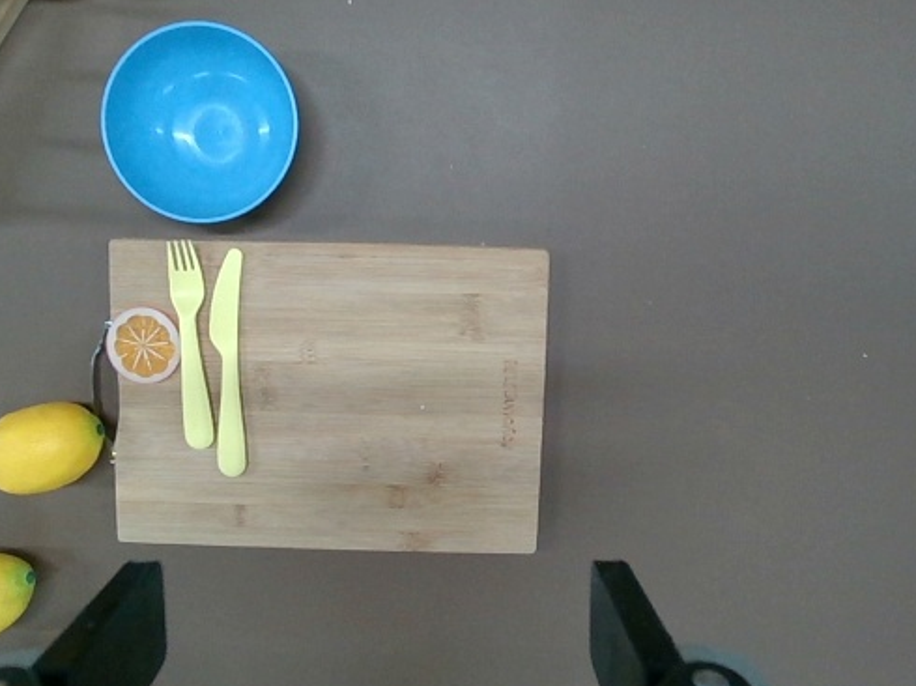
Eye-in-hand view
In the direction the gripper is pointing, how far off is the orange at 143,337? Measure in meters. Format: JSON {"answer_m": 0.379}
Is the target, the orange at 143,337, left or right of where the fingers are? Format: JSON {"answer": "left"}
